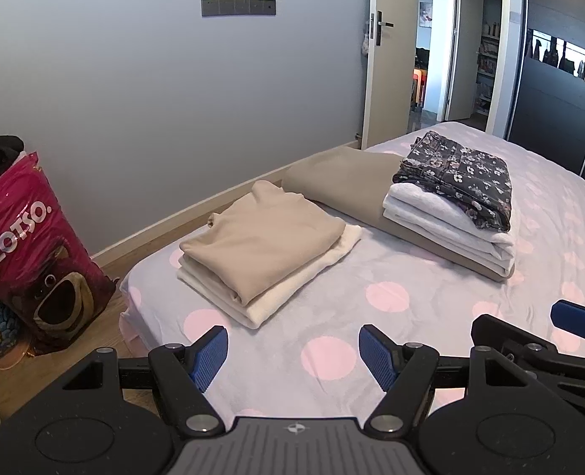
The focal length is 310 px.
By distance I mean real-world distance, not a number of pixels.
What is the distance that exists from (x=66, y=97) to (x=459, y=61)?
3.765 meters

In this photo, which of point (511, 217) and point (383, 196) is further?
point (383, 196)

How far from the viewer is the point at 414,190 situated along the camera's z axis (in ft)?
1.692

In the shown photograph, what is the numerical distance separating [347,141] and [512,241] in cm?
183.9

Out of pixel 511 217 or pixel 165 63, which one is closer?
pixel 511 217

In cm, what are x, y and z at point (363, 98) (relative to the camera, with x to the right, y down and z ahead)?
(50.1, -99.9, 205.5)

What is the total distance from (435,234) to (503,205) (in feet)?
0.459

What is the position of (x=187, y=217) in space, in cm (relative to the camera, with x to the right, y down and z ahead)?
(-51.9, -10.3, 150.3)

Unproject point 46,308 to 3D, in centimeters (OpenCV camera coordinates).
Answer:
(-83.4, 22.3, 80.3)

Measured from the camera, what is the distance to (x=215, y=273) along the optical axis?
0.450 m

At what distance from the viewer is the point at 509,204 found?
0.470 metres

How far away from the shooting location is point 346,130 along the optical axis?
2080mm

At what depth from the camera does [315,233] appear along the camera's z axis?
0.522 metres

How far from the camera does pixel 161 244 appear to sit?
4.508ft

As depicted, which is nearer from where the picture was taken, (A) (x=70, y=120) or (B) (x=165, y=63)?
(A) (x=70, y=120)

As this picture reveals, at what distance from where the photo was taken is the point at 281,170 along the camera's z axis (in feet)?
6.032

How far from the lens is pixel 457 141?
1.191m

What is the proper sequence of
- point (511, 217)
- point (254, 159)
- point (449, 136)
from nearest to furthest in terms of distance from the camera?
1. point (511, 217)
2. point (449, 136)
3. point (254, 159)

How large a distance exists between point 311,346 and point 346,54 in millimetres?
1907

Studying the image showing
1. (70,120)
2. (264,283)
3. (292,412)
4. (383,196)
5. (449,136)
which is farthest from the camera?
(449,136)

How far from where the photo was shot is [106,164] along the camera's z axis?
1.113m

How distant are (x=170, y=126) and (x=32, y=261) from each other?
2.646 ft

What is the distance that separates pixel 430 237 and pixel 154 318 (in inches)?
19.64
